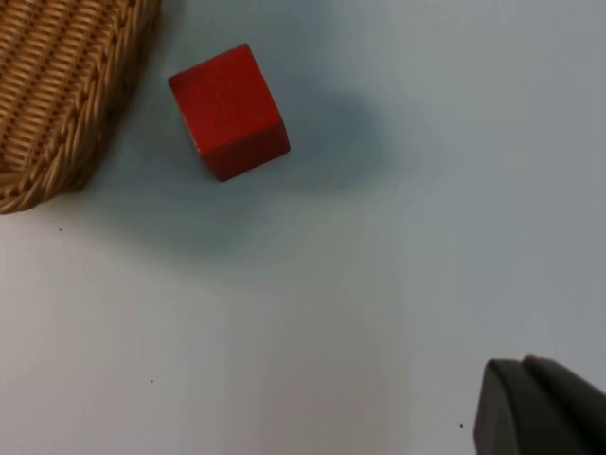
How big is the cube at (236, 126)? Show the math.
Real size ≈ 6.6 cm
Edges: (205, 60), (255, 167)
Size in pixels = √((255 - 205)² + (167 - 60)²) = 118 px
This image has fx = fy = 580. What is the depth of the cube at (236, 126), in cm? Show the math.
Distance = focal length · real size / size in pixels = 580 · 6.6 / 118 = 32.4 cm
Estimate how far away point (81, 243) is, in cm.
35.4
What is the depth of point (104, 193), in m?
0.359
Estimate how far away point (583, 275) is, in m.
0.320
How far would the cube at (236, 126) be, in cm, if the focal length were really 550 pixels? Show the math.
Distance = focal length · real size / size in pixels = 550 · 6.6 / 118 = 30.8 cm
